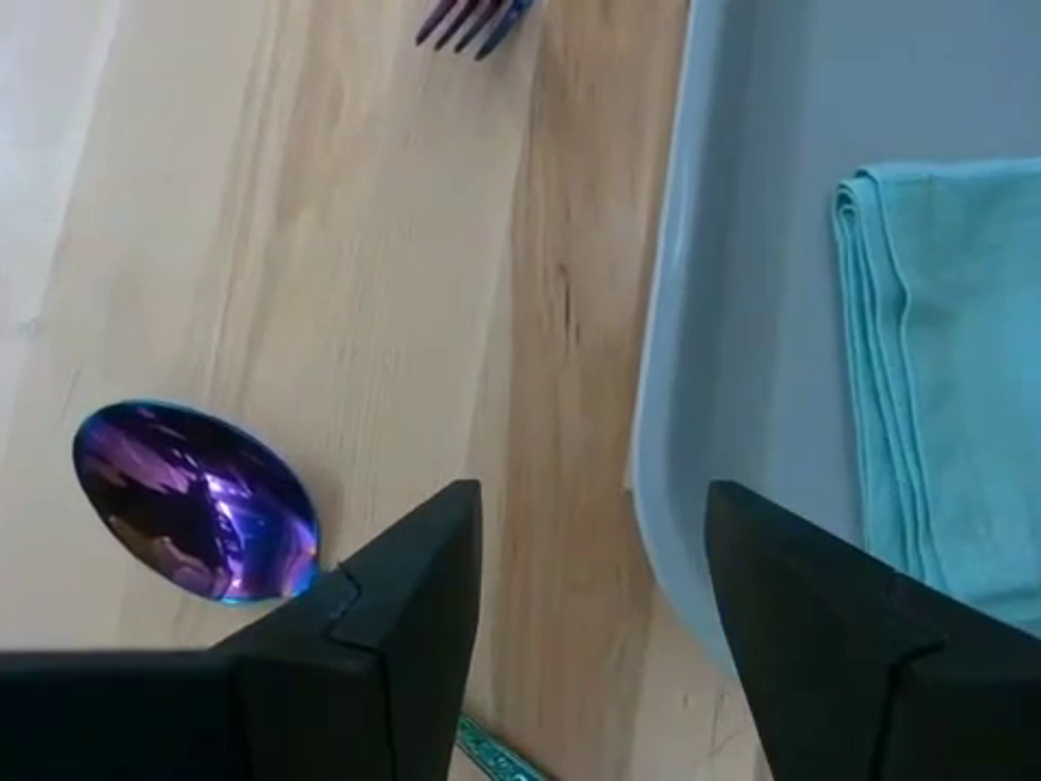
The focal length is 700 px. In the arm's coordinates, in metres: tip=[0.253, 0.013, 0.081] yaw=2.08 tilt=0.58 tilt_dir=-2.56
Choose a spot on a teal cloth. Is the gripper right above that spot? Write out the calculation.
Teal cloth: at (1035, 270)
Going straight down, the gripper lands at: (594, 537)
Offset right in the image: about 0.122 m
Offset up in the image: about 0.071 m
Image right, in the arm's axes = (cos(yaw), sin(yaw)) = (cos(2.08), sin(2.08)) = (-0.487, 0.873)
Image up, in the arm's axes = (-sin(yaw), cos(yaw)) = (-0.873, -0.487)
Move = offset right * image right + offset up * image up = 0.122 * (-0.487, 0.873) + 0.071 * (-0.873, -0.487) = (-0.121, 0.072) m
Target = tip + move = (0.253, 0.013) + (-0.121, 0.072) = (0.132, 0.085) m
Length of the move = sqrt((-0.121)^2 + 0.072^2) = 0.141 m
Lined up (within 0.02 m)? 0.141 >= 0.02, so no
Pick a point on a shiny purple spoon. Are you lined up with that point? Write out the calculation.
Shiny purple spoon: at (200, 500)
Going straight down, the gripper lands at: (594, 537)
Offset right in the image: about -0.097 m
Offset up in the image: about 0.007 m
Image right, in the arm's axes = (cos(yaw), sin(yaw)) = (cos(2.08), sin(2.08)) = (-0.487, 0.873)
Image up, in the arm's axes = (-sin(yaw), cos(yaw)) = (-0.873, -0.487)
Move = offset right * image right + offset up * image up = -0.097 * (-0.487, 0.873) + 0.007 * (-0.873, -0.487) = (0.041, -0.088) m
Target = tip + move = (0.253, 0.013) + (0.041, -0.088) = (0.294, -0.075) m
Length of the move = sqrt(0.041^2 + (-0.088)^2) = 0.097 m
Lined up (within 0.02 m)? 0.097 >= 0.02, so no
